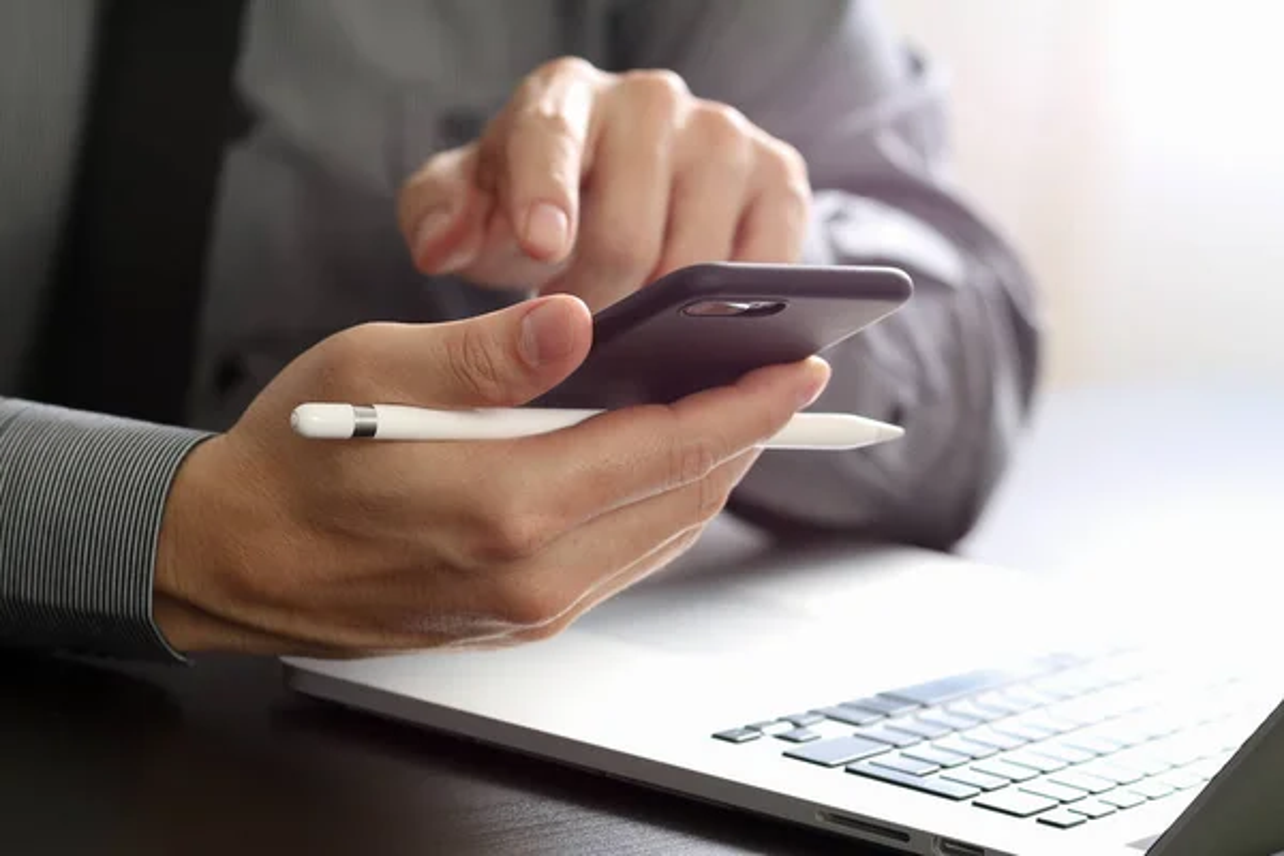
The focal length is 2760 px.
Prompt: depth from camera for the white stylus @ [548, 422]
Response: 29.6 in

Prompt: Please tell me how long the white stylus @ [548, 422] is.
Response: 6.4 in

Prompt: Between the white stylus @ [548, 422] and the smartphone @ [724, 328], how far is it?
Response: 2.2 in

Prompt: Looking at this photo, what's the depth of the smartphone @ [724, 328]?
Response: 29.1 in

